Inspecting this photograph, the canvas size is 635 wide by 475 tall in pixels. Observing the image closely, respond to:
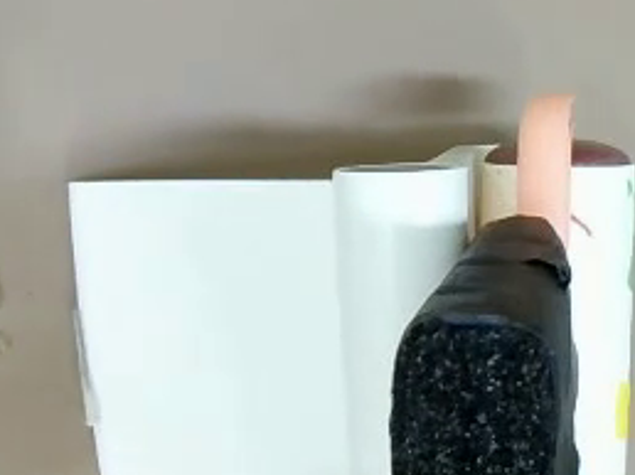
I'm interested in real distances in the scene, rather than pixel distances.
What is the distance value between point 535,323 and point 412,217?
65mm

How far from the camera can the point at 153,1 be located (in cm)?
23.4

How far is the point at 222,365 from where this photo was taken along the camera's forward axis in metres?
0.207

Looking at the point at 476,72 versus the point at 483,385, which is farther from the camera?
the point at 476,72

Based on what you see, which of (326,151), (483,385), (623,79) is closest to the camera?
(483,385)

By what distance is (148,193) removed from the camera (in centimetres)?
21.4

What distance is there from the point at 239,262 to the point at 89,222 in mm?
51

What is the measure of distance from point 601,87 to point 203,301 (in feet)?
0.531

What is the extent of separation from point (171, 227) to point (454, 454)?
4.83 inches

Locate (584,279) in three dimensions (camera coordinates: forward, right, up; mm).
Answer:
(215, 67, -10)

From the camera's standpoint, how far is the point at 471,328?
0.101 meters

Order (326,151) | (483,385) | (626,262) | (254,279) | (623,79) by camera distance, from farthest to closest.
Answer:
1. (623,79)
2. (326,151)
3. (626,262)
4. (254,279)
5. (483,385)

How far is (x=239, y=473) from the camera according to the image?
209mm

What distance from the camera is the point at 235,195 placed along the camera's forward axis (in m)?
0.199

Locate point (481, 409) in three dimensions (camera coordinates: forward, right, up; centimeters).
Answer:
(10.2, 1.9, -2.0)

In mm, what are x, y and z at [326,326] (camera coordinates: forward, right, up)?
(188, 2, -19)

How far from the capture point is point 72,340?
235 mm

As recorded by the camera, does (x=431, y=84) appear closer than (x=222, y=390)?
No

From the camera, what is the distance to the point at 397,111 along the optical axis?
0.264 metres

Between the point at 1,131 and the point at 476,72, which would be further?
the point at 476,72

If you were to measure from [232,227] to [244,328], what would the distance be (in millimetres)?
23

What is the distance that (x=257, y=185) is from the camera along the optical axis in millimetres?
195

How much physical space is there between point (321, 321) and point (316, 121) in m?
0.083
